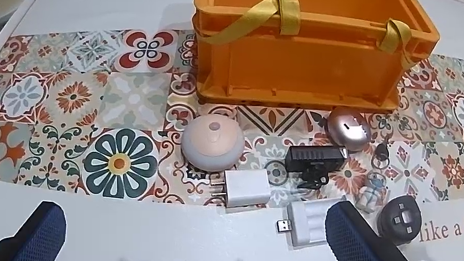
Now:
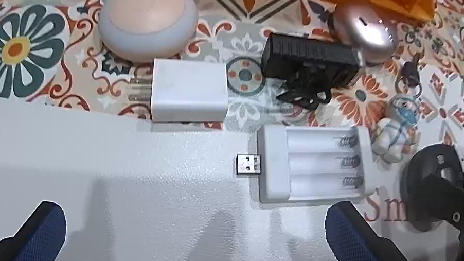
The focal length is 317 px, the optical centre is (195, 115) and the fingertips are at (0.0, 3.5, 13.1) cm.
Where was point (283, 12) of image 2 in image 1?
[295, 124]
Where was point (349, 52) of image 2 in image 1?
[338, 150]
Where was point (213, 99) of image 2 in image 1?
[262, 192]
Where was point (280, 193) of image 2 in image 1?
[304, 239]
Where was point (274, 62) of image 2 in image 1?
[293, 163]
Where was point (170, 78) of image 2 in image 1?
[235, 182]
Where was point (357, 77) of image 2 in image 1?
[345, 163]
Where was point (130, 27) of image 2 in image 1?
[207, 151]
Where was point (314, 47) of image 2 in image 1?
[316, 151]
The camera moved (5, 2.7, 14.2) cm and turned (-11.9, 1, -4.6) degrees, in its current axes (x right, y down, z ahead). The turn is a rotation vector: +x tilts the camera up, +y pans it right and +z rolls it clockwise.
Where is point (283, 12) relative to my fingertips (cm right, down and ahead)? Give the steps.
Same point in image 1: (295, 124)
Lens distortion: too large to triangulate
Estimated depth: about 25.0 cm
Right of the camera: about 7.4 cm
Down from the camera: about -8.7 cm
From the fingertips = (right, down, depth) - fingertips = (7.4, -8.7, 25.0) - (0.0, 3.5, 13.1) = (7.4, -12.2, 11.9) cm
Would closing now pinch that exact spot? no
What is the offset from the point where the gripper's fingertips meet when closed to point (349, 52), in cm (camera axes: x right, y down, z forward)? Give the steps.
Same point in image 1: (338, 150)
Lens distortion: too large to triangulate
Estimated depth: about 20.0 cm
Right of the camera: about 10.7 cm
Down from the camera: about -4.4 cm
From the fingertips = (right, down, depth) - fingertips = (10.7, -4.4, 20.0) - (0.0, 3.5, 13.1) = (10.7, -7.9, 6.9) cm
Would closing now pinch that exact spot? no
